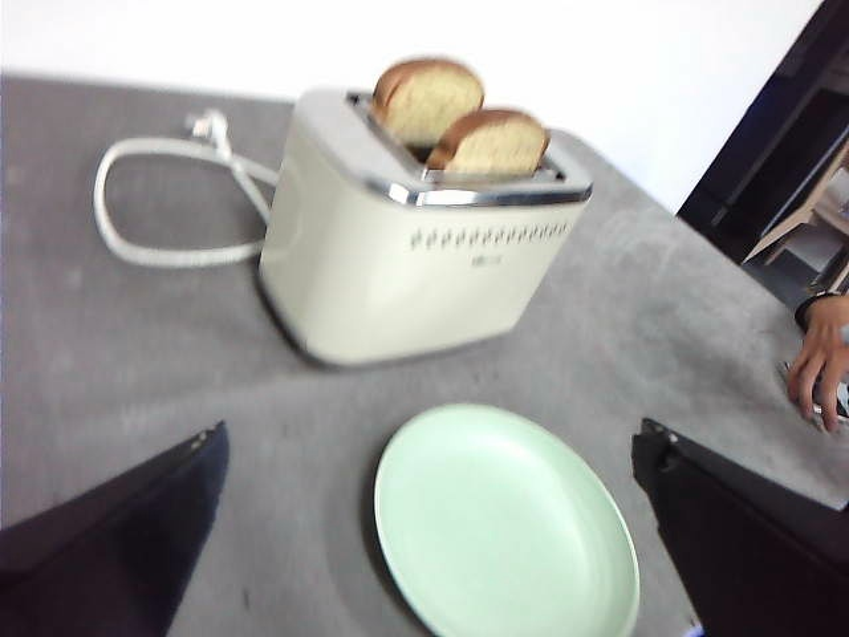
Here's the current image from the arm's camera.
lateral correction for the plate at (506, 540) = right
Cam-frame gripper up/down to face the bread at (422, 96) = up
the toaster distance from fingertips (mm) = 303
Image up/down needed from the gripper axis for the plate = down
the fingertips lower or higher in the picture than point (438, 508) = higher
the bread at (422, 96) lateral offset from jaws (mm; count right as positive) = -9
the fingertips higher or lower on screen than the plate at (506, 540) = higher
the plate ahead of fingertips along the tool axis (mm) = 235
